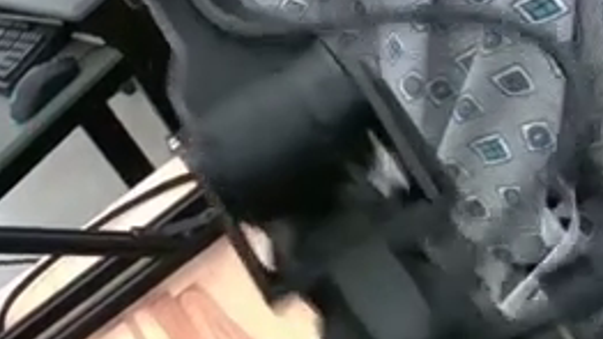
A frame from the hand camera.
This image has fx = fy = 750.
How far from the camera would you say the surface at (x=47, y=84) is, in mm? Around 1044 millimeters
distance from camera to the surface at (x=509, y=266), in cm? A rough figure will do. Around 45 centimeters
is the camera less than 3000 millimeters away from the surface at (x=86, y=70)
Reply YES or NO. YES
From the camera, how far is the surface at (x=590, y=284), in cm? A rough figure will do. Around 39 centimeters
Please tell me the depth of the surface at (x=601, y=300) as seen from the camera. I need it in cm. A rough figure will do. Around 39 centimeters
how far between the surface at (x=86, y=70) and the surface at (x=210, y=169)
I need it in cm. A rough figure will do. Around 82 centimeters
